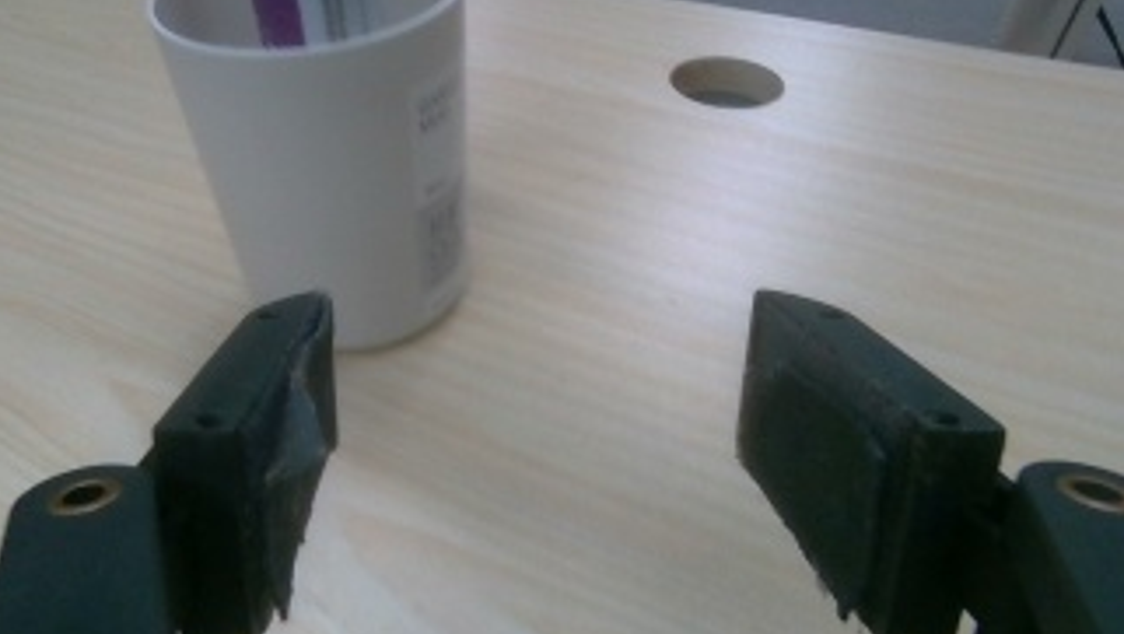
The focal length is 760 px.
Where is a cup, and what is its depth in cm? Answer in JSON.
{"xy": [330, 120], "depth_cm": 16.9}
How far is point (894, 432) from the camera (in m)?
0.07
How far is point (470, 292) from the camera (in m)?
0.24
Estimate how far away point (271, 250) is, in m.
0.20
